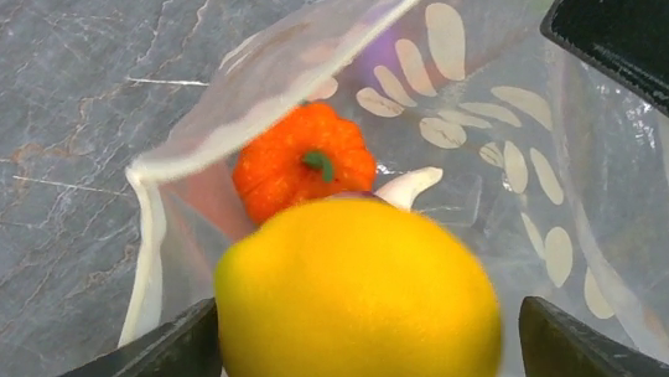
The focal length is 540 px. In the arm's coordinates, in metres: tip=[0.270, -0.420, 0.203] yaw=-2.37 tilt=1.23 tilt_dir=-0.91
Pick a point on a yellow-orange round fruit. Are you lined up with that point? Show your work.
Yellow-orange round fruit: pixel (358, 324)
Where the gripper would land, going straight down: (373, 311)
Gap right in the image ~ -0.010 m
Gap up in the image ~ -0.008 m
Image right, in the arm's axes = (cos(yaw), sin(yaw)) = (cos(-2.37), sin(-2.37)) = (-0.717, -0.697)
Image up, in the arm's axes = (-sin(yaw), cos(yaw)) = (0.697, -0.717)
Move = gap right * image right + gap up * image up = -0.010 * (-0.717, -0.697) + (-0.008) * (0.697, -0.717) = (0.002, 0.013) m
Target = tip + move = (0.270, -0.420) + (0.002, 0.013) = (0.272, -0.407) m
Distance to move = sqrt(0.002**2 + 0.013**2) = 0.013 m
Lined up (within 0.02 m)? 0.013 < 0.02, so yes
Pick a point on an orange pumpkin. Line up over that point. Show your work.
Orange pumpkin: pixel (302, 163)
Where the gripper would land, going straight down: (373, 311)
Gap right in the image ~ -0.002 m
Gap up in the image ~ 0.108 m
Image right, in the arm's axes = (cos(yaw), sin(yaw)) = (cos(-2.37), sin(-2.37)) = (-0.717, -0.697)
Image up, in the arm's axes = (-sin(yaw), cos(yaw)) = (0.697, -0.717)
Move = gap right * image right + gap up * image up = -0.002 * (-0.717, -0.697) + 0.108 * (0.697, -0.717) = (0.077, -0.076) m
Target = tip + move = (0.270, -0.420) + (0.077, -0.076) = (0.347, -0.496) m
Distance to move = sqrt(0.077**2 + (-0.076)**2) = 0.108 m
Lined up to begin with (within 0.02 m)? 0.108 >= 0.02, so no
